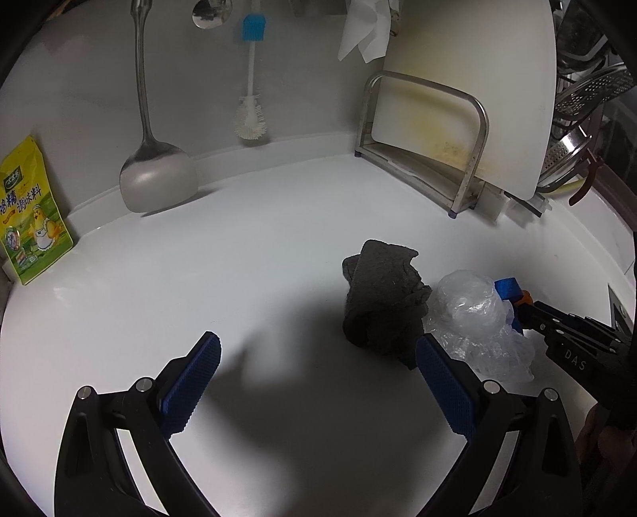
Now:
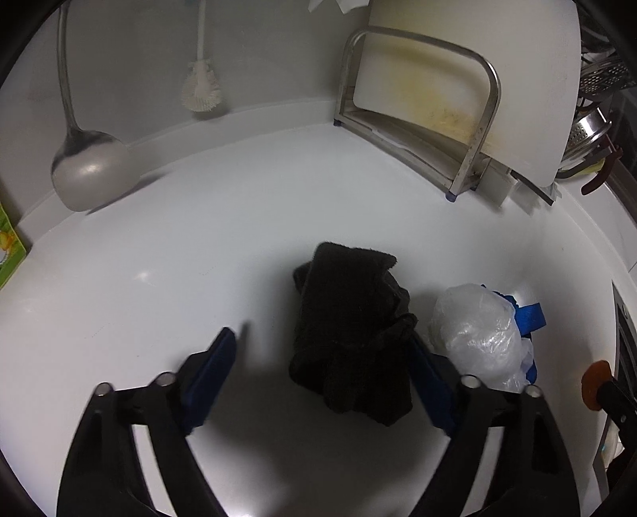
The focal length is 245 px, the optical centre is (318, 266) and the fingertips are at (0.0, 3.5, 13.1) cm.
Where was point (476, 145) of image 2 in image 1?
[471, 170]
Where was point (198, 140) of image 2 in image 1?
[244, 163]
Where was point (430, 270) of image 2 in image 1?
[437, 268]
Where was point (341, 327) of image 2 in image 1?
[381, 293]
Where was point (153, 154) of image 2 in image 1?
[207, 171]
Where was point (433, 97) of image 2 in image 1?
[436, 132]
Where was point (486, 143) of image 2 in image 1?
[479, 169]
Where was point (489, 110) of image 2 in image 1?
[480, 141]
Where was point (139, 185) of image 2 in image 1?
[196, 196]
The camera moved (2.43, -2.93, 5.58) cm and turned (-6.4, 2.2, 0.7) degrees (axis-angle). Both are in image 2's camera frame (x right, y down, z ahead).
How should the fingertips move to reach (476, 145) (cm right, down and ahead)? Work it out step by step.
Match in image 1: (471, 170)
Lens distortion: significant, but it mostly cancels in the depth
Corrected for the turn = (471, 170) rotated by (6.4, -2.2, -0.7) degrees = (464, 138)
Parallax in x = 464 - 476 = -12 px
Pixels from centre = 464 - 318 = 146 px
Depth = (focal length * move right - pixels from centre * move ahead) / parallax = (245 * 2.43 - 146 * 5.58) / (-12) = (595.35 - 814.68) / (-12) = -219.33 / (-12) = 18.3 cm
Right of the camera ≈ 15.7 cm
Down from the camera ≈ -12.0 cm
From the fingertips = (right, down, depth) - fingertips = (15.7, -12.0, 18.3) - (0.0, 3.5, 13.1) = (15.7, -15.5, 5.2) cm
Between the fingers? no
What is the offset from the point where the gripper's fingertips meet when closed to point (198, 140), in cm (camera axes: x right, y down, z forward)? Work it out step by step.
Match in image 1: (244, 163)
Lens distortion: too large to triangulate
Depth by eye ≈ 24.1 cm
Right of the camera ≈ -14.4 cm
Down from the camera ≈ -15.1 cm
From the fingertips = (right, down, depth) - fingertips = (-14.4, -15.1, 24.1) - (0.0, 3.5, 13.1) = (-14.4, -18.6, 11.0) cm
Between the fingers? no
